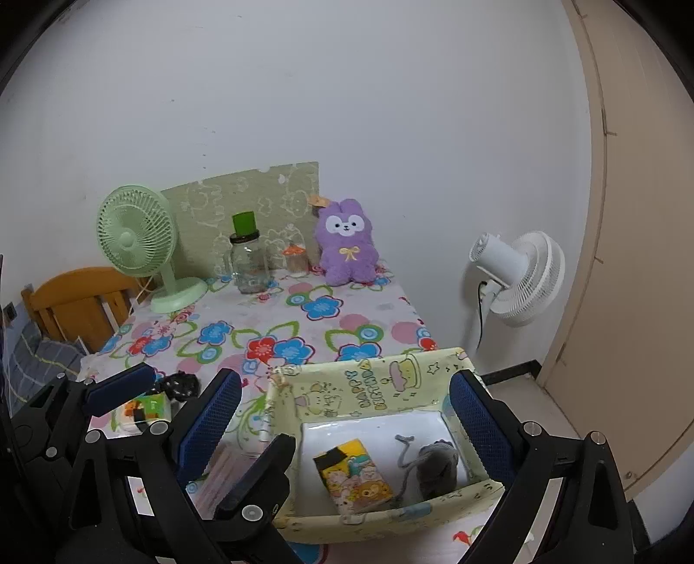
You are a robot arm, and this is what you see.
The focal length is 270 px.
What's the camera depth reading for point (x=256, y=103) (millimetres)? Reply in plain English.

Seen from the camera, point (x=256, y=103) lies at a depth of 515 mm.

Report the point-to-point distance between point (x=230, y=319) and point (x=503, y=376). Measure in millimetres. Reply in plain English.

Measured point to point, point (x=230, y=319) and point (x=503, y=376) are 1257 mm apart.

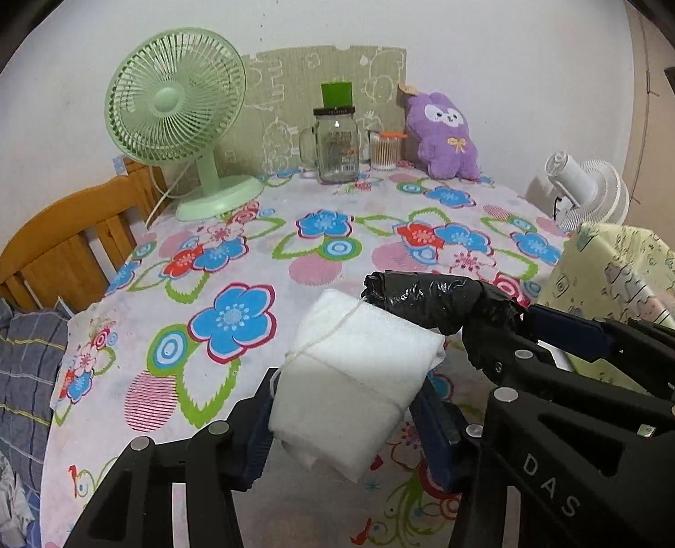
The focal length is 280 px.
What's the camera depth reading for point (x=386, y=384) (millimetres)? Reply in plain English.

Seen from the camera, point (x=386, y=384) lies at a depth of 87 mm.

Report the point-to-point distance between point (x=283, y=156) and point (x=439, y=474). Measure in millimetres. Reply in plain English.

Measured point to point, point (x=283, y=156) and point (x=439, y=474) are 615 mm apart.

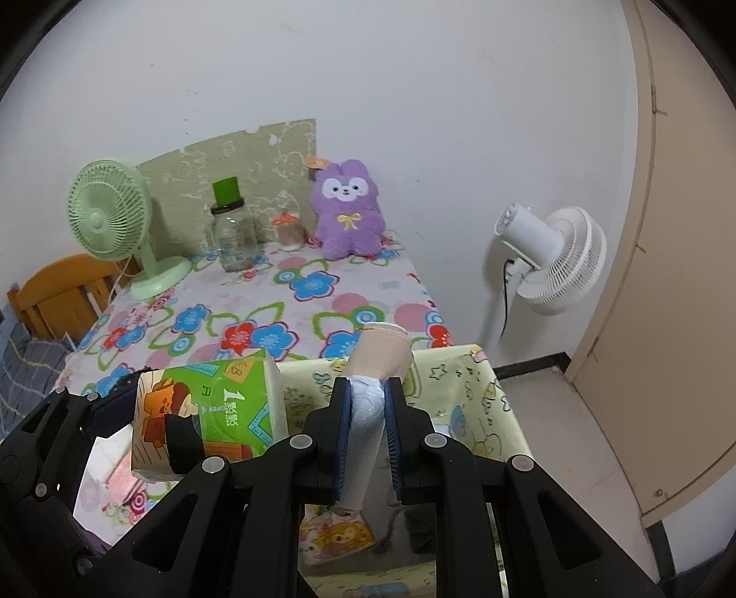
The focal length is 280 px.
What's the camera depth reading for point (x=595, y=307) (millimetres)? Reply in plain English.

Seen from the camera, point (x=595, y=307) lies at a depth of 897 mm.

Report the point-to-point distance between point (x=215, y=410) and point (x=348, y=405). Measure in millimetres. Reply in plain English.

Measured point to point, point (x=215, y=410) and point (x=348, y=405) are 54 mm apart.

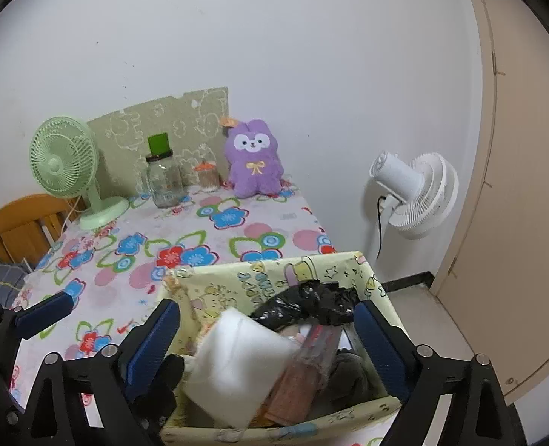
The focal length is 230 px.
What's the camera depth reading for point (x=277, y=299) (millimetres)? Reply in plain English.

Seen from the camera, point (x=277, y=299) lies at a depth of 198 mm.

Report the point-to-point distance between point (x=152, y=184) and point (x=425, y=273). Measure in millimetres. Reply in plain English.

Measured point to point, point (x=152, y=184) and point (x=425, y=273) are 1387 mm apart.

